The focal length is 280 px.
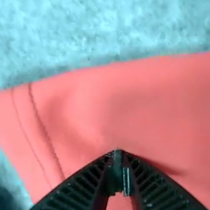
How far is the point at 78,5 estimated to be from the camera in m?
0.114

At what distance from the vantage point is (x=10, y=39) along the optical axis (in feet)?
0.391

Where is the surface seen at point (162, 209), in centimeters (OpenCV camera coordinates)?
(1.9, 3.4, 9.0)

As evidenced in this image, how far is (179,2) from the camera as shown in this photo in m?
0.113

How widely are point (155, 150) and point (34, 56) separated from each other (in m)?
0.066

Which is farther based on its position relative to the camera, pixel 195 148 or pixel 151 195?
pixel 195 148

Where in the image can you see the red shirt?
[189,108]

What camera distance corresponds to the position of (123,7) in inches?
4.50

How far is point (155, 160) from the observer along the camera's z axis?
4.87 inches

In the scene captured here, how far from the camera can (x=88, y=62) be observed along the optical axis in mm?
121

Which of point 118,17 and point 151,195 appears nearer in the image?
point 151,195

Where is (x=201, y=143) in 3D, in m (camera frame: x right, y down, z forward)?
(0.042, 0.017, 0.119)

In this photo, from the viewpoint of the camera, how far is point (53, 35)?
4.68 inches

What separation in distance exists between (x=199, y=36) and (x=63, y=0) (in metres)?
0.058

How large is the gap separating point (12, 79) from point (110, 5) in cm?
5.2

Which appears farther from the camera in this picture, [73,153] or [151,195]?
[73,153]

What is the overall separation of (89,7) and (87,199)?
0.241ft

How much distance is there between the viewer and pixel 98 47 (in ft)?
0.393
